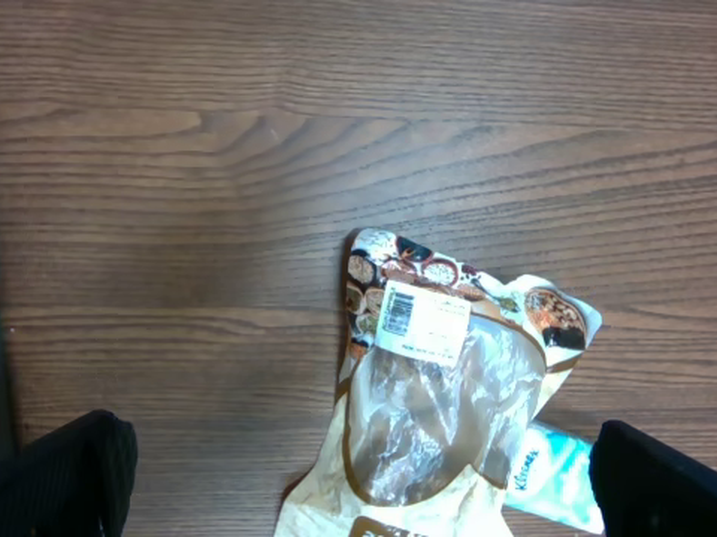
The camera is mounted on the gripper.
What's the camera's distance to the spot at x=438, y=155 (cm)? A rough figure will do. Roughly 32 centimetres.
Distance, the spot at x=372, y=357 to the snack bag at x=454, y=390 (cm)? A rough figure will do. Roughly 5 centimetres.
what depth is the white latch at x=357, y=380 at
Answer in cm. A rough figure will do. This photo doesn't show any white latch.
